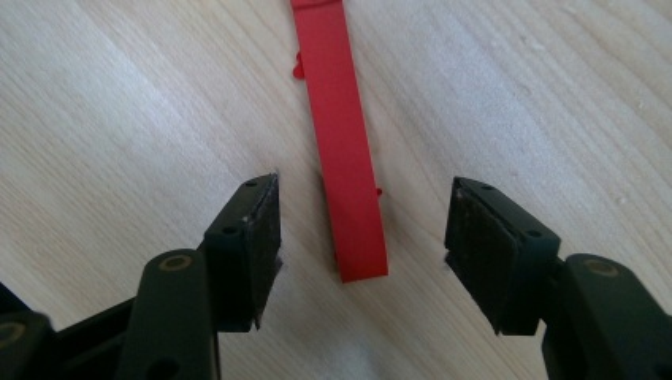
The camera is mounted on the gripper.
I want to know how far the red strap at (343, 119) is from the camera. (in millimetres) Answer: 116 mm
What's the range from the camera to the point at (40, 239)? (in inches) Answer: 5.2 in
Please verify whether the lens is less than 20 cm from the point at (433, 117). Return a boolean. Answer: true
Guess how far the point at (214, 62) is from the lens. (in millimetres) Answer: 119 mm
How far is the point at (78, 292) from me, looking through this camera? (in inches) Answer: 5.3 in
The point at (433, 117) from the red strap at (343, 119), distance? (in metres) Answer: 0.033 m
